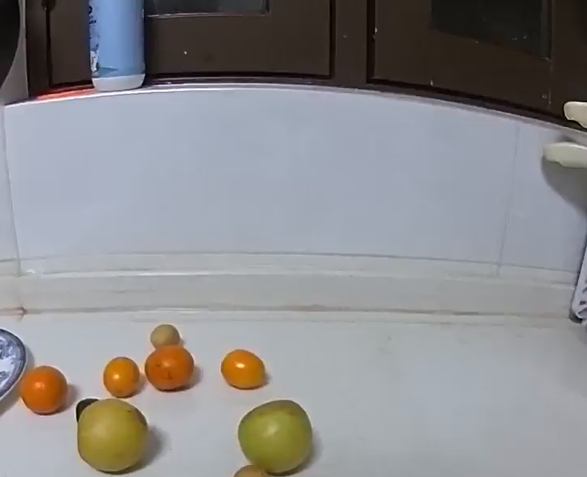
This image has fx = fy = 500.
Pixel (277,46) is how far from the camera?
55.6 cm.
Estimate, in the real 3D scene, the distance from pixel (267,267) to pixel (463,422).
27.5 cm.
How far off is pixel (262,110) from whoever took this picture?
51.0 cm.
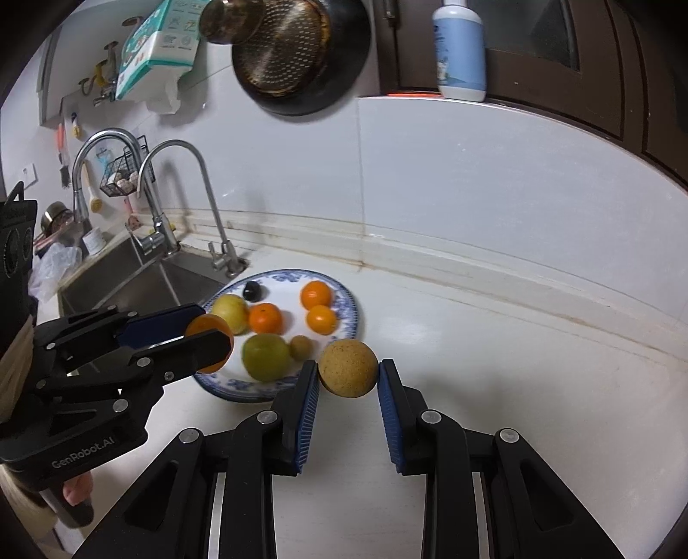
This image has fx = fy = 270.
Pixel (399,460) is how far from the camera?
6.9 cm.
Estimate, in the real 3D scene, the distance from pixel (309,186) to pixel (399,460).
38.7 cm.
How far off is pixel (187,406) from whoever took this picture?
22.6 cm.
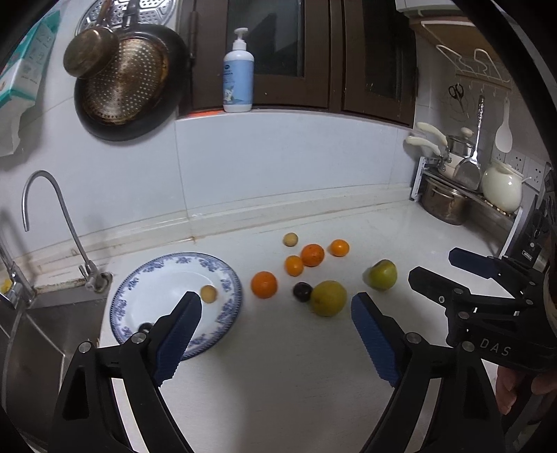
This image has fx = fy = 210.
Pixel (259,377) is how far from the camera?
20.5 cm.
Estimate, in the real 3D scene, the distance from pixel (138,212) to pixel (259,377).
37.3 cm.
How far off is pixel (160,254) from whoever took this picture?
38.8 cm.
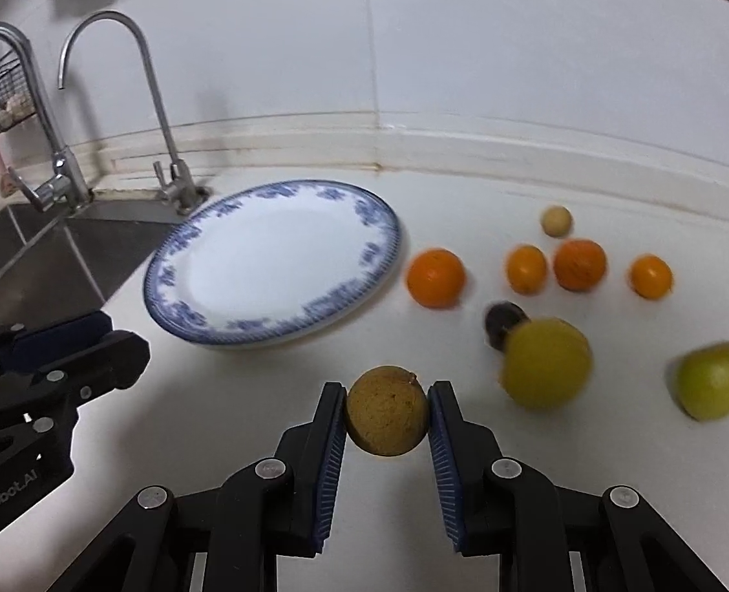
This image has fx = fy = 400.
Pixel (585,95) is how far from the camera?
30.8 cm.
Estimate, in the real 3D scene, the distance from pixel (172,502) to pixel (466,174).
40.0 cm.
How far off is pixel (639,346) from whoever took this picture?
21.7 cm.
